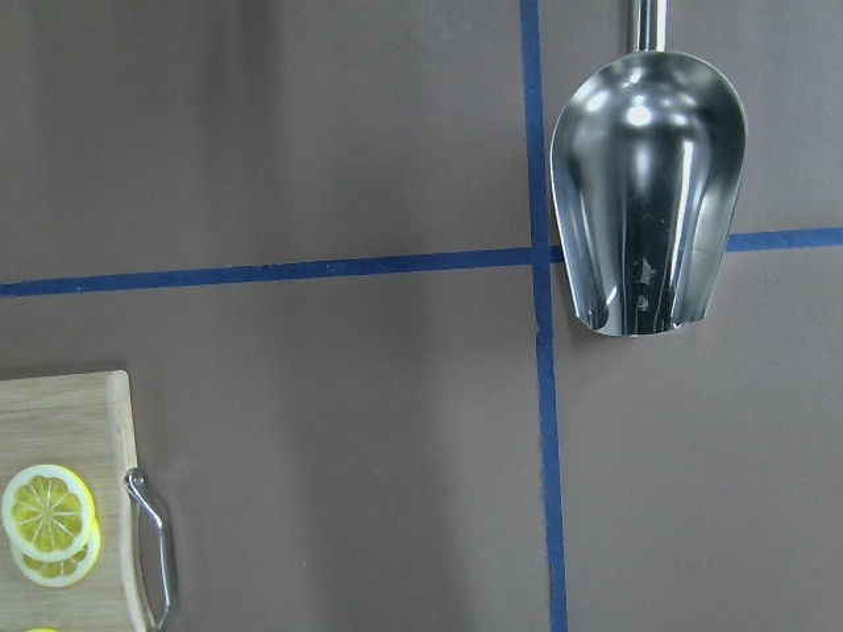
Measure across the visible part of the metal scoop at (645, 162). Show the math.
Actual size: about 14.8 cm
Opposite edges: (615, 335), (665, 51)
Size in the image = sqrt((665 - 615)^2 + (335 - 51)^2) = 288 px
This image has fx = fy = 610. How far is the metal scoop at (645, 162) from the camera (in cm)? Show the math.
Depth = focal length * actual size / size in the image = 610 * 14.8 / 288 = 31.3 cm
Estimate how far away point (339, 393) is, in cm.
37.1
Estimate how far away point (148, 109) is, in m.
0.378
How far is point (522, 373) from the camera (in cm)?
35.9
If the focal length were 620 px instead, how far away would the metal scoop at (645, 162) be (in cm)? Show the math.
Depth = focal length * actual size / size in the image = 620 * 14.8 / 288 = 31.9 cm
